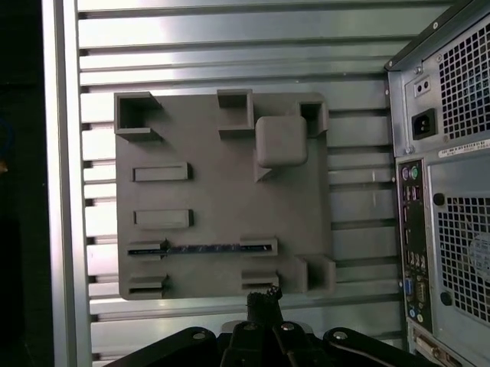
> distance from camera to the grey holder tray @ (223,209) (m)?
Roughly 0.31m.
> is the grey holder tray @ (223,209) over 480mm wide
No.
